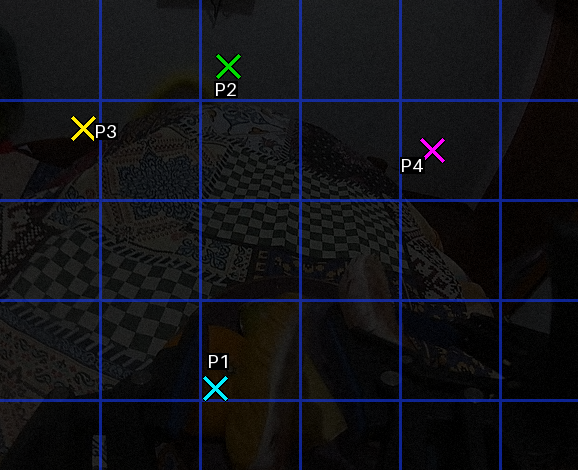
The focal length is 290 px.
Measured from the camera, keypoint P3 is 109.3 cm away.
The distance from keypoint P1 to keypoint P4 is 191.3 cm.
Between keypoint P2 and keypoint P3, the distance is 77.0 cm.
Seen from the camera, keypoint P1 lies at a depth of 12.4 cm.
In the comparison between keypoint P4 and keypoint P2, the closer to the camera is keypoint P2.
